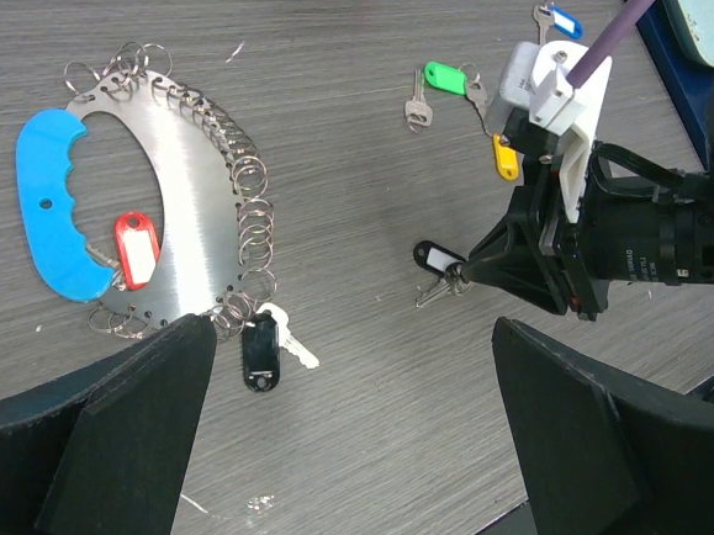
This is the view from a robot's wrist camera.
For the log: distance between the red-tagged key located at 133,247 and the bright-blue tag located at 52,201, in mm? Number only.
50
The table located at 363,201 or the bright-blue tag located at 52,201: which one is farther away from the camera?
table
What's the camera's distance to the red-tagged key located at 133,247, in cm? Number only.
28.2
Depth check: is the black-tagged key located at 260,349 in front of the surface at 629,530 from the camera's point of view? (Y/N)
N
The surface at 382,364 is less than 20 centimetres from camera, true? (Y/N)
N
